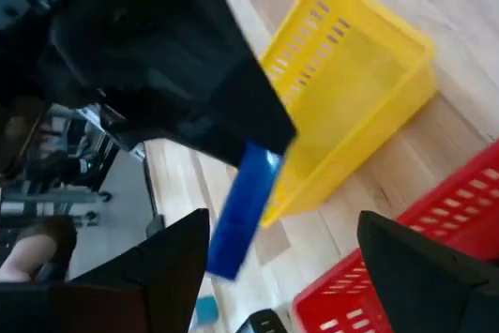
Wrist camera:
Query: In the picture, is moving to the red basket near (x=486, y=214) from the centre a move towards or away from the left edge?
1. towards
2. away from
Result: 2.
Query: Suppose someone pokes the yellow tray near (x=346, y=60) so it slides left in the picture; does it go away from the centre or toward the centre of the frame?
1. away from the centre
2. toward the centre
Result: 2.
